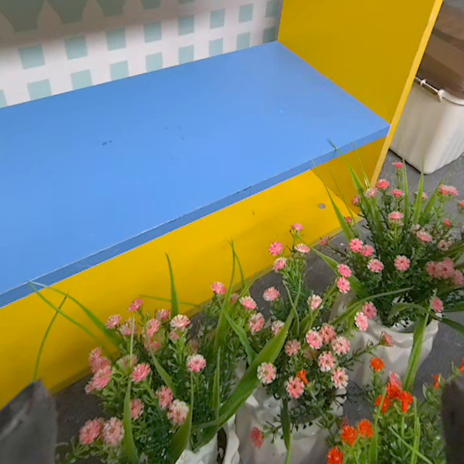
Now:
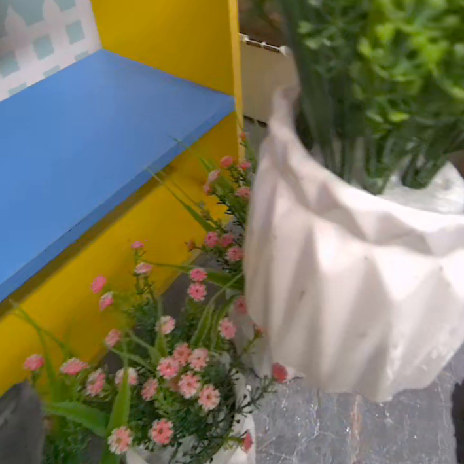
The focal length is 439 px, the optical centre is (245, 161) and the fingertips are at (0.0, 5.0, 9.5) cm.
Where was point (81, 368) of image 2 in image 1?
[251, 307]
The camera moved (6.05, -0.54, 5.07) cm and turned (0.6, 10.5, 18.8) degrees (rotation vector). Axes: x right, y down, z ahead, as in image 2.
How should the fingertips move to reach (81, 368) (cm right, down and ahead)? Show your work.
Match in image 1: (251, 307)
Lens distortion: small
Corrected for the turn = (251, 307) rotated by (-0.6, -10.5, -18.8) degrees = (219, 316)
Parallax in x = 219 - 81 = 138 px
Pixels from centre = 219 - 245 = -26 px
Depth = (focal length * move right - pixels from centre * move ahead) / parallax = (439 * 6.05 - (-26) * 5.07) / 138 = (2655.95 - (-131.82)) / 138 = 2787.77 / 138 = 20.2 cm
Right of the camera ≈ -7.6 cm
Down from the camera ≈ 9.0 cm
From the fingertips = (right, down, depth) - fingertips = (-7.6, 9.0, 20.2) - (0.0, 5.0, 9.5) = (-7.6, 4.0, 10.7) cm
Between the fingers? no
